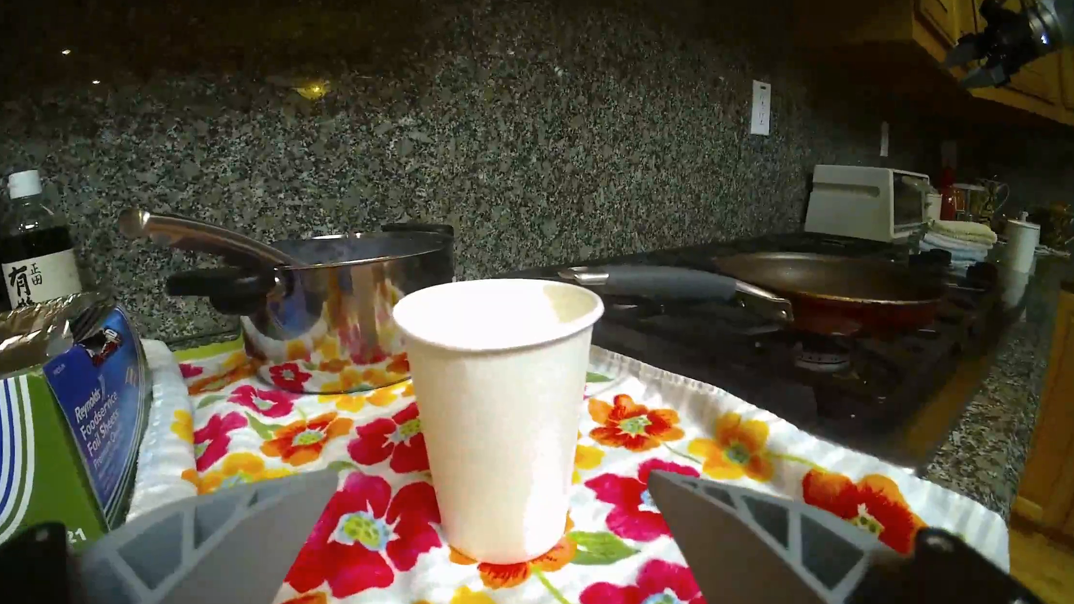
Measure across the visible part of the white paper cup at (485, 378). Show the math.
Actual size ~ 12.3 cm
Edge pixels: (456, 547), (503, 279)
Apparent size = sqrt((503 - 456)**2 + (547 - 279)**2) = 272 px
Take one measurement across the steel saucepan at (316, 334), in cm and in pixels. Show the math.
Actual size ~ 11.9 cm
Edge pixels: (307, 239), (322, 392)
Apparent size = sqrt((322 - 307)**2 + (392 - 239)**2) = 154 px
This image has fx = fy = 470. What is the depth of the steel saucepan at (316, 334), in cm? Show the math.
Distance = focal length * actual size / apparent size = 470 * 11.9 / 154 = 36.3 cm
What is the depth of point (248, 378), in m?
0.38
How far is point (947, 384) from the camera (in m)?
0.33
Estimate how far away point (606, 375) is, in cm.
37.5
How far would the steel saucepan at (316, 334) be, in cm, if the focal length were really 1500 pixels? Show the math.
Distance = focal length * actual size / apparent size = 1500 * 11.9 / 154 = 115.9 cm
